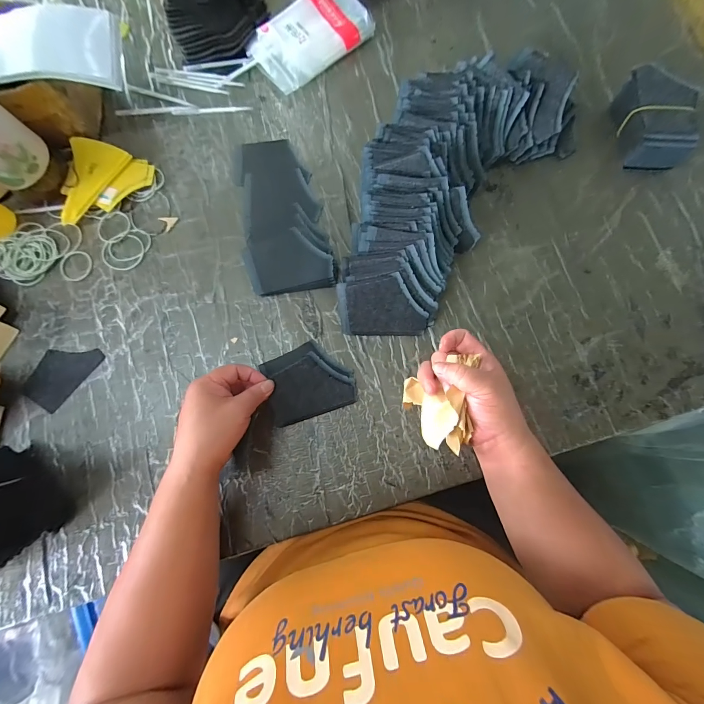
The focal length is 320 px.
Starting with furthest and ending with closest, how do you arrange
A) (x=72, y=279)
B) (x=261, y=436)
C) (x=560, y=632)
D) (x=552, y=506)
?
(x=72, y=279) > (x=261, y=436) > (x=552, y=506) > (x=560, y=632)

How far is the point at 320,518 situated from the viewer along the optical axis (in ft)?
1.179

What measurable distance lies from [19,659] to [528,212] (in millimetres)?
1107

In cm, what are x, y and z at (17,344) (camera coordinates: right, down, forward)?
(-42.3, -1.0, 40.4)

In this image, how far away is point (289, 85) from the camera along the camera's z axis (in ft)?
1.479

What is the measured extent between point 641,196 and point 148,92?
692 millimetres

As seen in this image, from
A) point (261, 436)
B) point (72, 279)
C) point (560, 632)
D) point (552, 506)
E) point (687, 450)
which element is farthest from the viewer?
point (687, 450)

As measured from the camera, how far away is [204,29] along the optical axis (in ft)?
1.537

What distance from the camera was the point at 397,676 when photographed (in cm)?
18.7

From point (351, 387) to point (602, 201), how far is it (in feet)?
1.326

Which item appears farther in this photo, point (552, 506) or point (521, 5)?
point (521, 5)

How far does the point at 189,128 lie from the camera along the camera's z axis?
45.5 cm

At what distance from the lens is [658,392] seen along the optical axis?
14.62 inches

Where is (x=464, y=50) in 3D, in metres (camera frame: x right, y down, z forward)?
(0.161, -0.431, 0.457)

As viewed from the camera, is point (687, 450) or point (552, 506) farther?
point (687, 450)

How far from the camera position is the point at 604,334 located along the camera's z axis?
1.273 feet

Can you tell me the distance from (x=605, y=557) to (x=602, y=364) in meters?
0.209

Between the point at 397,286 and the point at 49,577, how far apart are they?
50.3cm

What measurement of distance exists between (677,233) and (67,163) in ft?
2.632

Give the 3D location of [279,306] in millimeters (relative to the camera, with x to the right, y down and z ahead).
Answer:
(-93, -59, 410)

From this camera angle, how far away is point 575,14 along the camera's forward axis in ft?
1.516

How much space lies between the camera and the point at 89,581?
13.78 inches

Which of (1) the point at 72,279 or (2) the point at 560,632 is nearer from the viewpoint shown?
(2) the point at 560,632
